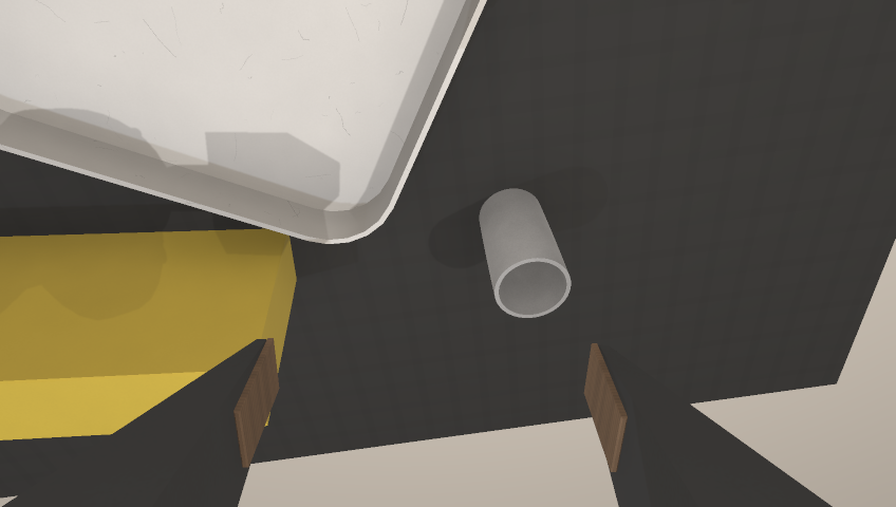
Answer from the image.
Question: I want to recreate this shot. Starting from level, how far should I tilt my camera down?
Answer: 54°.

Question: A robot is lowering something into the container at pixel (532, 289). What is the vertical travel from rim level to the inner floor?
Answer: 55 mm.

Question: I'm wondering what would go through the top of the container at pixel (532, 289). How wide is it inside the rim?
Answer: 31 mm.

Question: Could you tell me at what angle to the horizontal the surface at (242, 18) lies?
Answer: 0°.

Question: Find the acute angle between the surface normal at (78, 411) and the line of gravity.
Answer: 0°.

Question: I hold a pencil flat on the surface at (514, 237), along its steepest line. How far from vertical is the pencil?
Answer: 0°.

